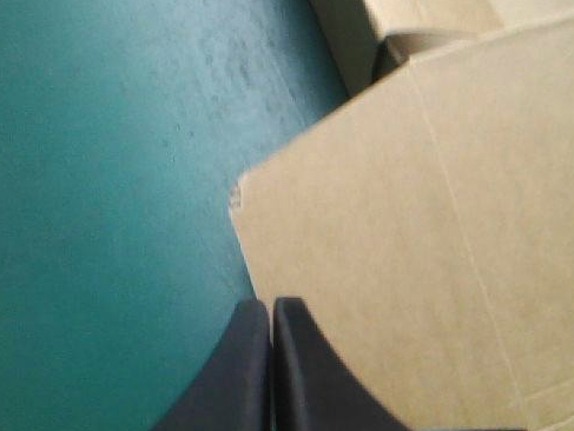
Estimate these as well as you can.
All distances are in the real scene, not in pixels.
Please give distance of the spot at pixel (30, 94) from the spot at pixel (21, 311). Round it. 5 inches
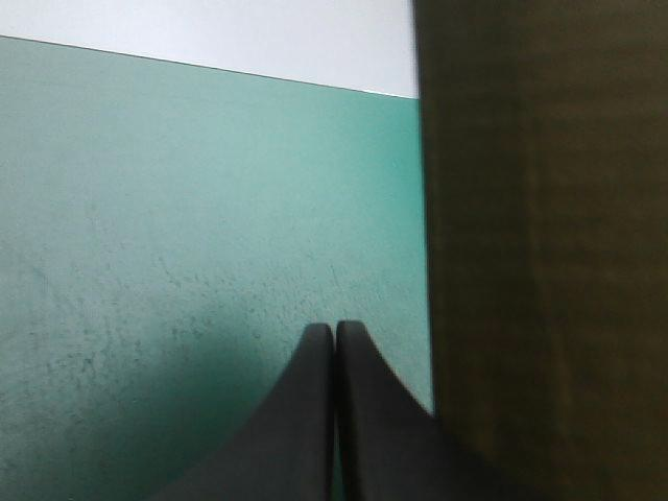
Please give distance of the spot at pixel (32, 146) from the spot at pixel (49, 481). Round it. 11 inches
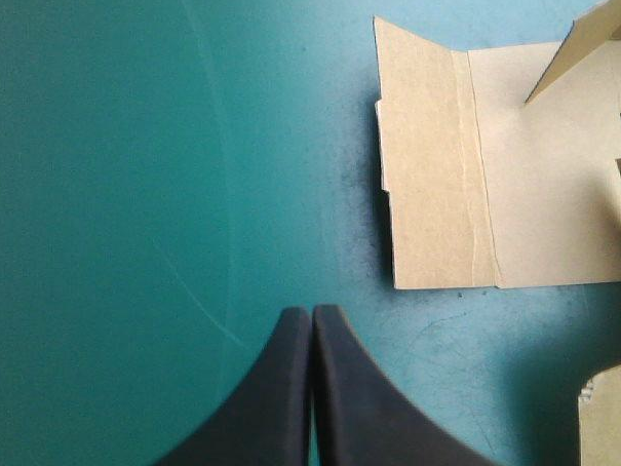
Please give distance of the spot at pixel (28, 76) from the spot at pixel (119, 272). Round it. 7 inches
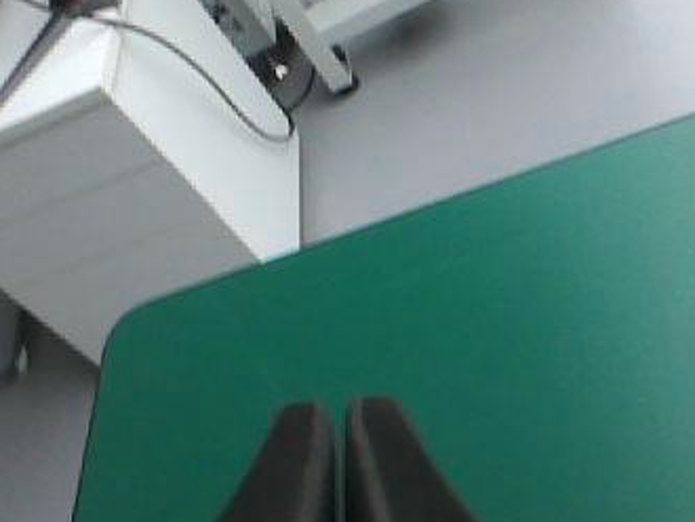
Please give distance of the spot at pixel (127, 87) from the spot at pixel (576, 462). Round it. 37 inches
